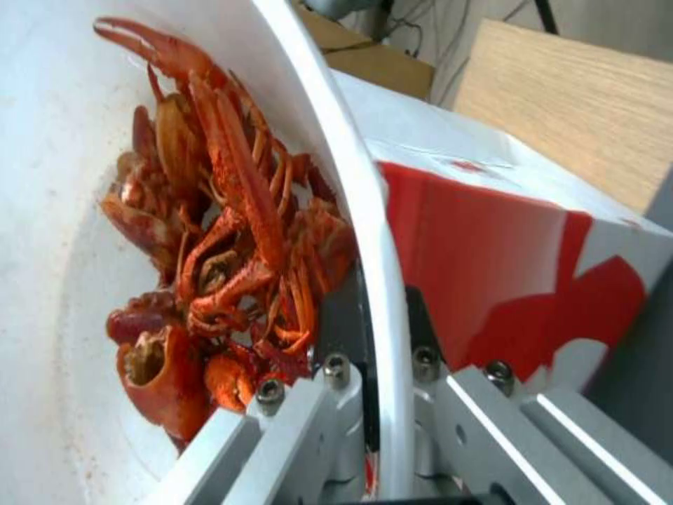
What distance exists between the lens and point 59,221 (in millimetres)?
186

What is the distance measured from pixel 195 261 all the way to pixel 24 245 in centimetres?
10.6

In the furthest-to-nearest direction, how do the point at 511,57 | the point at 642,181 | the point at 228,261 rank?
the point at 511,57
the point at 642,181
the point at 228,261

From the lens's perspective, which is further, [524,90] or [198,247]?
[524,90]

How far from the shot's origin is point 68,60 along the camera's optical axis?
0.531ft

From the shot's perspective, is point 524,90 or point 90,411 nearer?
point 90,411

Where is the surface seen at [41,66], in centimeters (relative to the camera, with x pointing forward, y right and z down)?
(16.0, -14.0, -6.6)

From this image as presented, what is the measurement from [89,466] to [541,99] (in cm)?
47.8

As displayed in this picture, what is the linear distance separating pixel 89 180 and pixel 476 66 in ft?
1.518

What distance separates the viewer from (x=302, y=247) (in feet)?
0.460

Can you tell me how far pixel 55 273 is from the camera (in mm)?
189

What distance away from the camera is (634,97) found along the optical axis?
0.316 metres

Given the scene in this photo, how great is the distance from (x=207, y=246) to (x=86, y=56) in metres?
0.093

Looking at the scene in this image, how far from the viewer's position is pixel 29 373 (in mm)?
185

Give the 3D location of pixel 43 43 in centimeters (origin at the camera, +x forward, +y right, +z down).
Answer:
(15.8, -13.7, -7.3)

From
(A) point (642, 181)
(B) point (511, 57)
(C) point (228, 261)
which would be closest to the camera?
(C) point (228, 261)

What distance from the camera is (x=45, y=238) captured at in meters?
0.184

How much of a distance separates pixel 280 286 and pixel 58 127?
0.444 ft

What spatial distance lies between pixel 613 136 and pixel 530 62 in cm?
12.1

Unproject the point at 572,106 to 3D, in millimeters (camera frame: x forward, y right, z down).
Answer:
(361, 250, -116)

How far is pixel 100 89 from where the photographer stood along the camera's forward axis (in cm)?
17.0

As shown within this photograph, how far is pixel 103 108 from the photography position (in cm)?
17.5

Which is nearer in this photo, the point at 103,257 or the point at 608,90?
the point at 103,257
